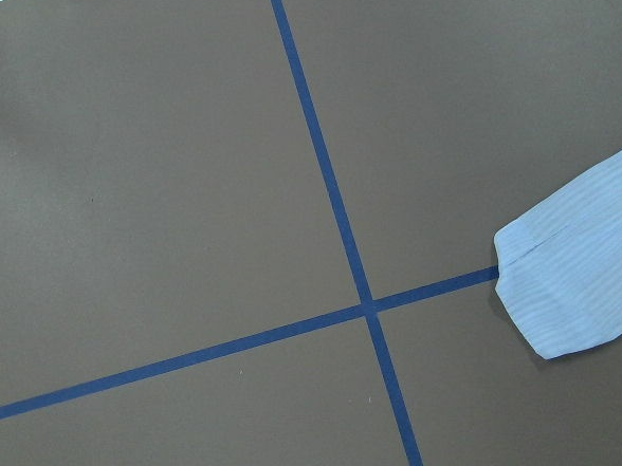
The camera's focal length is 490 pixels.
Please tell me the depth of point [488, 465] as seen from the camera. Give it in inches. It's roughly 14.5in from the lens.
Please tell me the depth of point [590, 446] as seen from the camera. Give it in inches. It's roughly 14.3in from the lens.
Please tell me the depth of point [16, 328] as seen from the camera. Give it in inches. It's roughly 16.6in from the lens.
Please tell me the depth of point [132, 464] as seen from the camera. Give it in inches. It's roughly 15.4in from the lens.
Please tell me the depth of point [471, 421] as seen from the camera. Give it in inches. It's roughly 14.8in from the lens.
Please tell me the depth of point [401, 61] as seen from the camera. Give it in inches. It's roughly 17.3in from the lens.
